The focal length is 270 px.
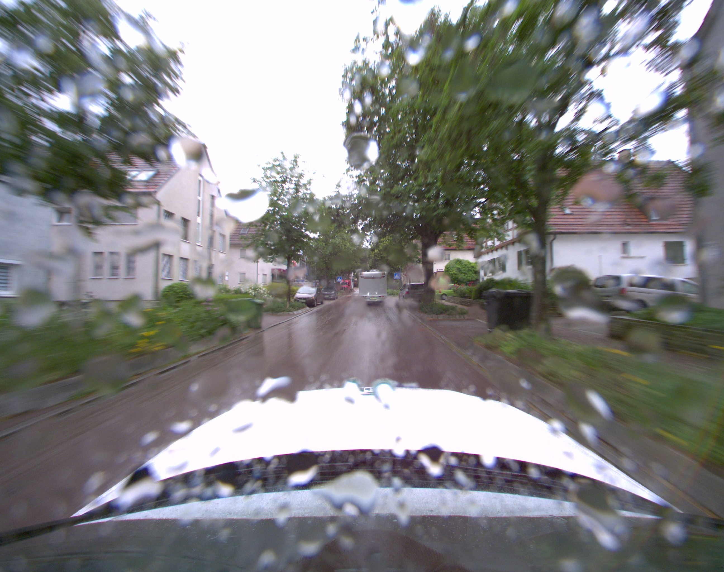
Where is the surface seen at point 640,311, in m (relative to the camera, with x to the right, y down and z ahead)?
(7.15, 0.69, 7.08)

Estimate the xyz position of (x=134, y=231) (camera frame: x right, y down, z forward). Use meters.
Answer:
(-14.04, -3.17, 16.34)

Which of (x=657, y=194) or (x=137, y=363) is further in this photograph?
(x=657, y=194)

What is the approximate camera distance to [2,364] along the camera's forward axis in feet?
12.2

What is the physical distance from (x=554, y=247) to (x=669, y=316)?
10697 mm

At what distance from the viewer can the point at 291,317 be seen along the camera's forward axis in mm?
13535

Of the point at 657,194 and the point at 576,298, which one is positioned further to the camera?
the point at 576,298

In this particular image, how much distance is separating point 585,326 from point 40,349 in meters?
13.3

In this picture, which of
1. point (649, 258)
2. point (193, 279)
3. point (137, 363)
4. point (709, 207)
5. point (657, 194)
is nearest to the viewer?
point (137, 363)

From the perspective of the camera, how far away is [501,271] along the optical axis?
70.0 ft

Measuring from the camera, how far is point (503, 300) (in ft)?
24.3

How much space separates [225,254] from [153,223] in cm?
777

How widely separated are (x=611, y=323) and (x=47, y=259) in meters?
19.5

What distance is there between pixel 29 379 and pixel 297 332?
19.8ft

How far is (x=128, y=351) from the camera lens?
5.06 m

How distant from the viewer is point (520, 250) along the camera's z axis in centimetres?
1841

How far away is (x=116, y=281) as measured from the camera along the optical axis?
16.2m

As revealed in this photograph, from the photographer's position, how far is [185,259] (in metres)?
19.2

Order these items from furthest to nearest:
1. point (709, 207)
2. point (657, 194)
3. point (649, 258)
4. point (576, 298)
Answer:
point (649, 258) > point (576, 298) > point (709, 207) > point (657, 194)

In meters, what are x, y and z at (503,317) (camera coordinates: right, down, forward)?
(3.75, 0.90, 7.44)

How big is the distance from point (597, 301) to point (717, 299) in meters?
5.29

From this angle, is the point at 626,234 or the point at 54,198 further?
the point at 626,234

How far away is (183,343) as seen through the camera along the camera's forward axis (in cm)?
617
